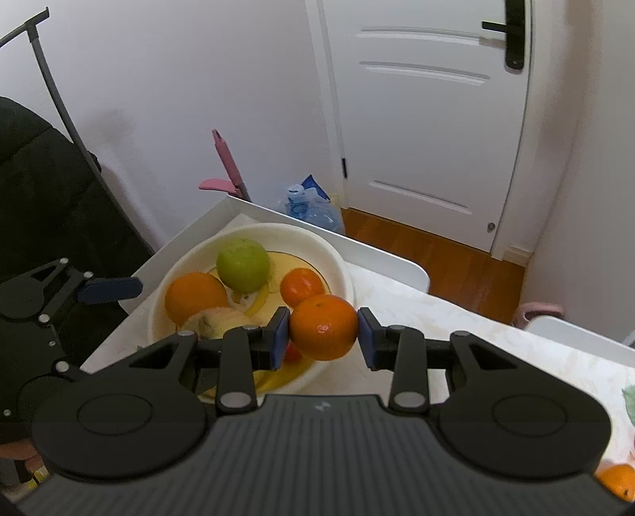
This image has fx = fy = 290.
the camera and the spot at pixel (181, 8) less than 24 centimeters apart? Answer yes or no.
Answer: no
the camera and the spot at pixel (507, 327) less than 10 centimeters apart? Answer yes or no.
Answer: no
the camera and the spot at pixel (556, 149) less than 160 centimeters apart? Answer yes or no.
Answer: yes
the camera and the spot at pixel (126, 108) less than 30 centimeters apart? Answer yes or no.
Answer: no
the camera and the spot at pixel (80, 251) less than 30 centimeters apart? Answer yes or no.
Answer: no
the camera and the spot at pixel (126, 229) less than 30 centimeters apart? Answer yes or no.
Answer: no
